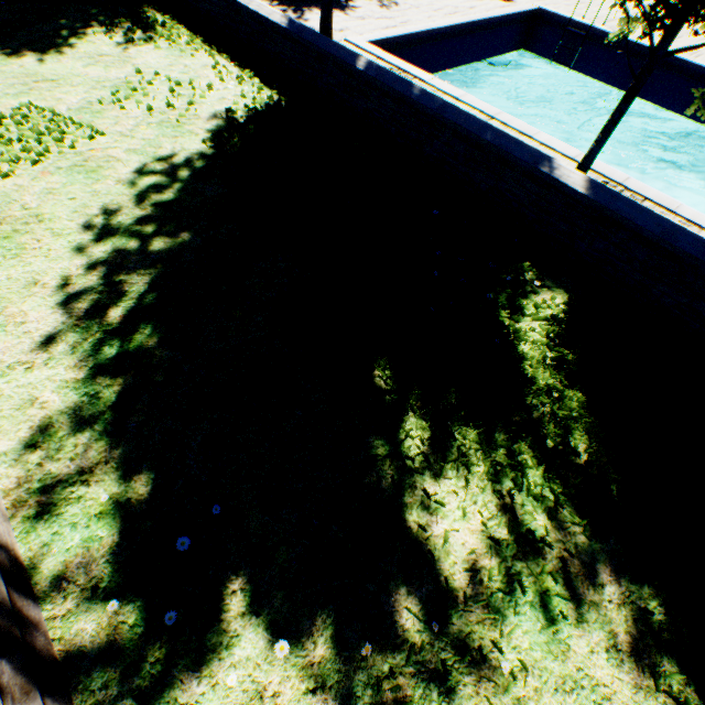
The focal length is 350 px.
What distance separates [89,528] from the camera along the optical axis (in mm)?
2402

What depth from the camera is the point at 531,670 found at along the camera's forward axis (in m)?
2.20

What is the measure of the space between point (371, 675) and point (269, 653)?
2.07ft

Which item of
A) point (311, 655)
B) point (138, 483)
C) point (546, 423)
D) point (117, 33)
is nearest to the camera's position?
point (311, 655)

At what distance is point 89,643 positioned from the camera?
6.83ft

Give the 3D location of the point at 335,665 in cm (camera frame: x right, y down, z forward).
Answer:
(-10, 189, 212)

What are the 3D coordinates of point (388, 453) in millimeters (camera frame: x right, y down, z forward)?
(292, 821, 2871)

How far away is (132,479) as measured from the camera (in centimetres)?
259

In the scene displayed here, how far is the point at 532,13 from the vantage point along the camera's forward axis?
11.1 meters

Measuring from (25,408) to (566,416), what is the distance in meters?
4.54

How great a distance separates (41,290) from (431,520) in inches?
164

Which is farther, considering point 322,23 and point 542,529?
point 322,23

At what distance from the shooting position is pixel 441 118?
4660mm

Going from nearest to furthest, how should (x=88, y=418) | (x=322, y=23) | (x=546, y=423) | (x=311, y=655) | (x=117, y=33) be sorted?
(x=311, y=655)
(x=88, y=418)
(x=546, y=423)
(x=322, y=23)
(x=117, y=33)

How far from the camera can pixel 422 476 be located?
9.16 ft

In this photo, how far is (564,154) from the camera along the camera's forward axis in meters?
5.86

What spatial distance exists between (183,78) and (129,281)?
4.96m

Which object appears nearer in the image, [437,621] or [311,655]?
[311,655]

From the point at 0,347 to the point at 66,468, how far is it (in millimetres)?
1413

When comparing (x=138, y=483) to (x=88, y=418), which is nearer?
(x=138, y=483)

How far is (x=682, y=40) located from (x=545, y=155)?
12320 mm

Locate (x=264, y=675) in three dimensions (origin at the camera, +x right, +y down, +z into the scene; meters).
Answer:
(-0.52, 1.90, 2.07)

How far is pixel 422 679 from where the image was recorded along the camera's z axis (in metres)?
2.13
